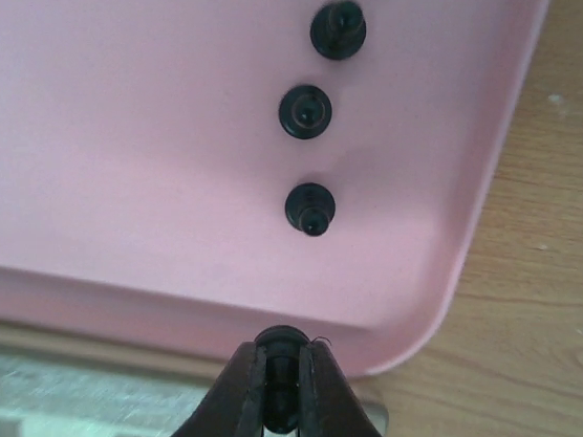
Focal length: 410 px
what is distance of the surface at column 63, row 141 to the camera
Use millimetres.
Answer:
126 mm
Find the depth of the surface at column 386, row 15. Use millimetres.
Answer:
119 mm
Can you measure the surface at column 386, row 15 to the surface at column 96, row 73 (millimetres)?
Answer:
87 mm
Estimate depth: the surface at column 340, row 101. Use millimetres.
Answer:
124 mm
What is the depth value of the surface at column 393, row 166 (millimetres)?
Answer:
130 mm
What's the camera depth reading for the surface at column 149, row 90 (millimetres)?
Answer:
123 mm
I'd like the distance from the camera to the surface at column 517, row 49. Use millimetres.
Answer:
120 mm
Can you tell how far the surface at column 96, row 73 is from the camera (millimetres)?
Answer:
121 mm
